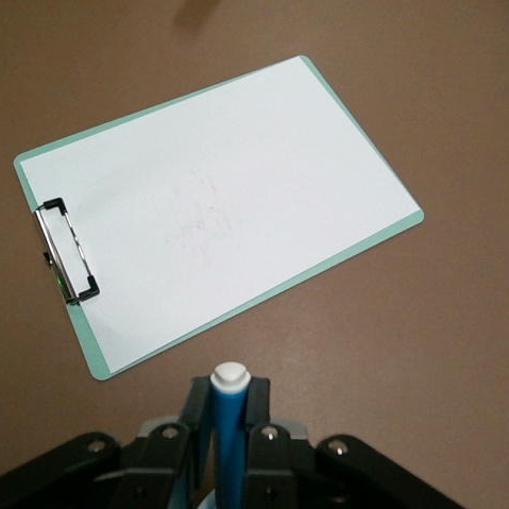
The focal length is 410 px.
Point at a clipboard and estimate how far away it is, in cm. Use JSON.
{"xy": [206, 201], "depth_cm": 36.3}
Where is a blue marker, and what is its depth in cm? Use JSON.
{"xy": [230, 378], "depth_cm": 15.2}
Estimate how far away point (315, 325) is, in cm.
32.8
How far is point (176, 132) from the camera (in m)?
0.390
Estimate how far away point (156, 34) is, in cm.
44.1
